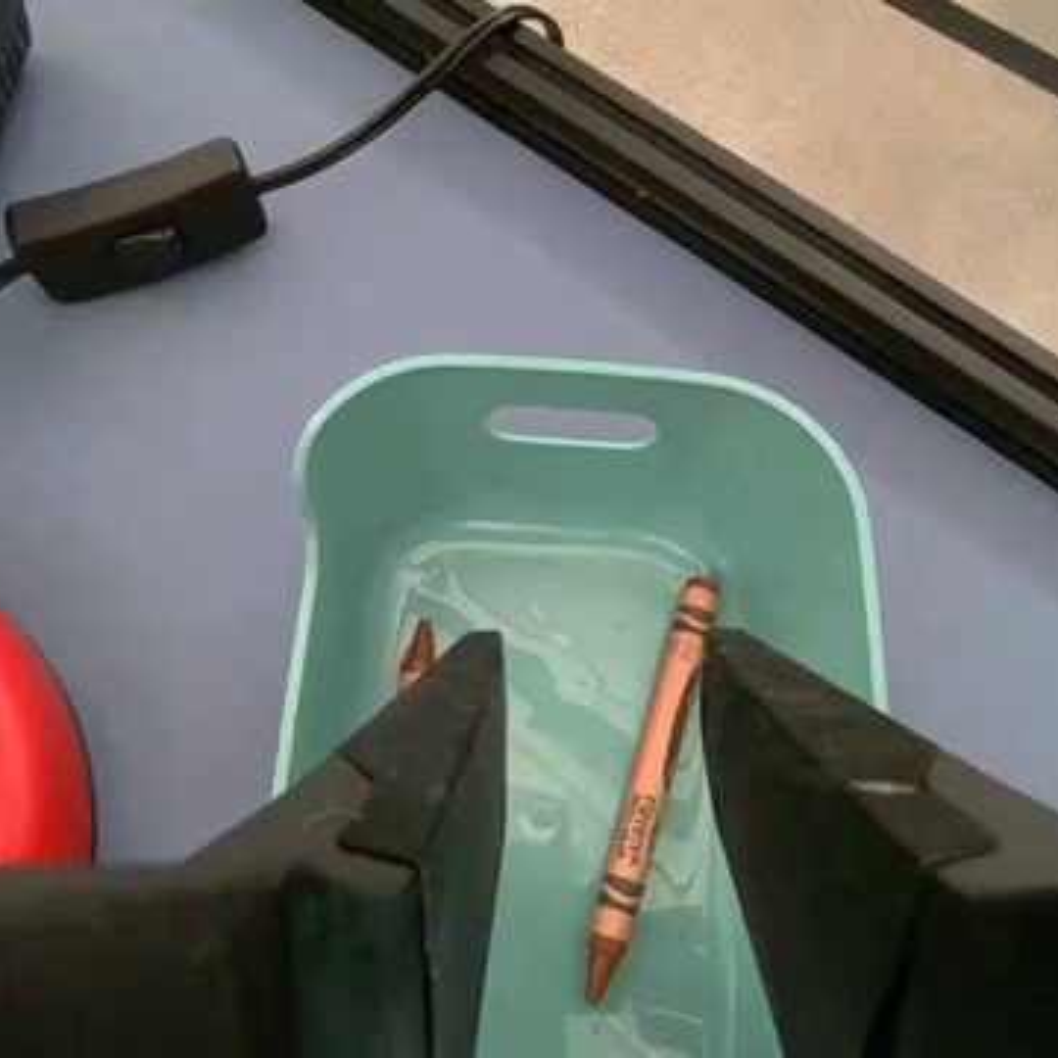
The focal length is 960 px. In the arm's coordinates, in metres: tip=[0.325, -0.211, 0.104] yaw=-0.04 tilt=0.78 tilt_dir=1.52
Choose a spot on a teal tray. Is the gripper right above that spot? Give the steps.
Teal tray: pixel (794, 486)
Spot straight below the gripper: (563, 815)
Gap right in the picture ~ 0.044 m
Gap up in the picture ~ 0.056 m
Picture right, in the arm's axes = (cos(yaw), sin(yaw)) = (cos(-0.04), sin(-0.04)) = (0.999, -0.040)
Picture up, in the arm's axes = (-sin(yaw), cos(yaw)) = (0.040, 0.999)
Move = gap right * picture right + gap up * picture up = 0.044 * (0.999, -0.040) + 0.056 * (0.040, 0.999) = (0.046, 0.054) m
Target = tip + move = (0.325, -0.211) + (0.046, 0.054) = (0.371, -0.157) m
Distance to move = sqrt(0.046**2 + 0.054**2) = 0.071 m
Lined up (within 0.02 m)? 0.071 >= 0.02, so no
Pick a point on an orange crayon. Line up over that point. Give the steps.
Orange crayon: pixel (645, 783)
Spot straight below the gripper: (563, 815)
Gap right in the picture ~ 0.017 m
Gap up in the picture ~ 0.006 m
Picture right, in the arm's axes = (cos(yaw), sin(yaw)) = (cos(-0.04), sin(-0.04)) = (0.999, -0.040)
Picture up, in the arm's axes = (-sin(yaw), cos(yaw)) = (0.040, 0.999)
Move = gap right * picture right + gap up * picture up = 0.017 * (0.999, -0.040) + 0.006 * (0.040, 0.999) = (0.017, 0.005) m
Target = tip + move = (0.325, -0.211) + (0.017, 0.005) = (0.342, -0.206) m
Distance to move = sqrt(0.017**2 + 0.005**2) = 0.018 m
Lined up to begin with (within 0.02 m)? 0.018 < 0.02, so yes
